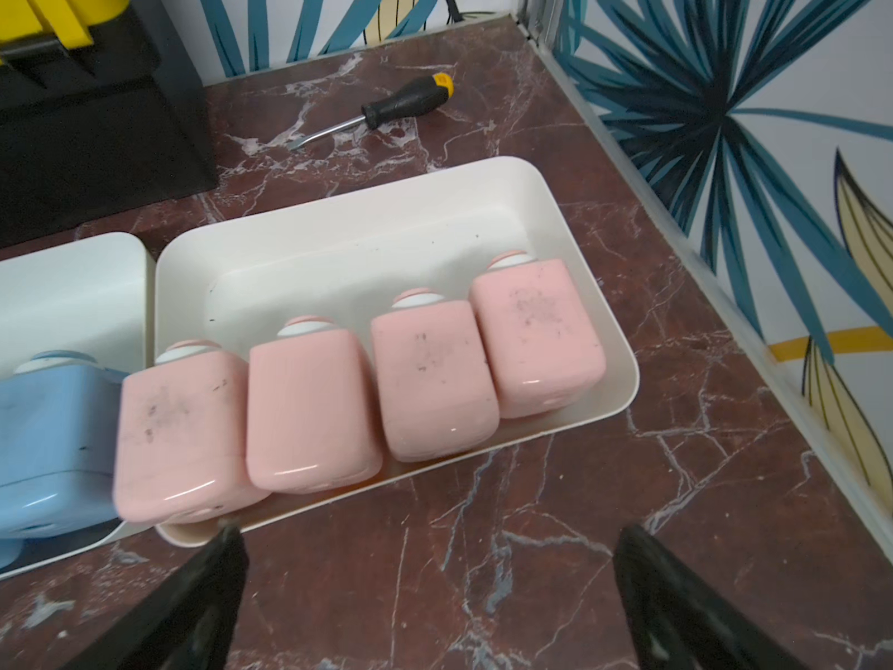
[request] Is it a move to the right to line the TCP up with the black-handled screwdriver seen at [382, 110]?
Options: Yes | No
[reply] No
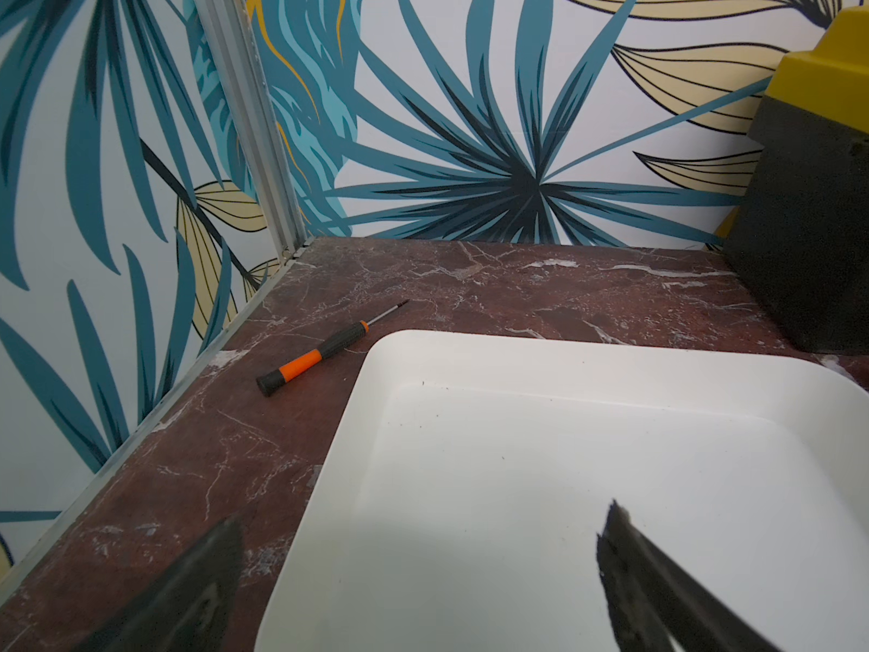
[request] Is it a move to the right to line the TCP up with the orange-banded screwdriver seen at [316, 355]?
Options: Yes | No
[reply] No
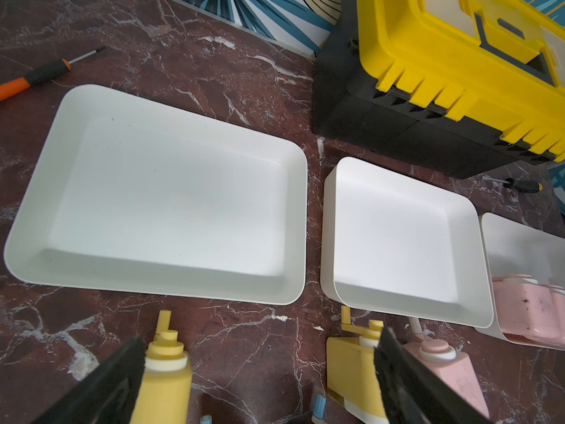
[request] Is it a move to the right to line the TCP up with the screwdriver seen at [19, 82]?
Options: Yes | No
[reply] No
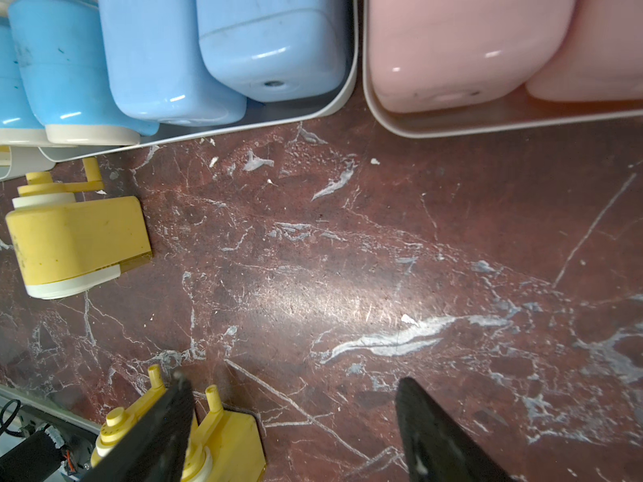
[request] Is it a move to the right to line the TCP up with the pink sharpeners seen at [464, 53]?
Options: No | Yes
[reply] Yes
